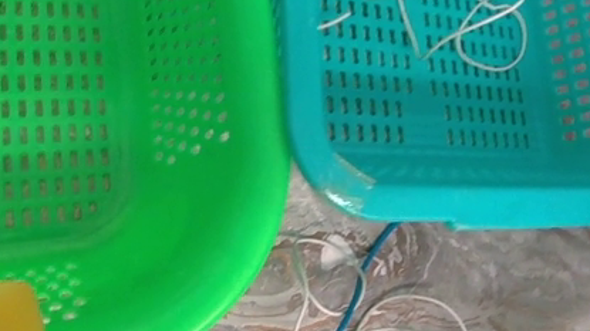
**Question:** Right or left? Which way must the green basket located at (66,131) be moved for it to appear horizontally centred in the photo?
**Answer:** right

**Question:** Does a forward move of 20 cm leave the gripper's fingertips short of the green basket located at (66,131)?
**Answer:** No

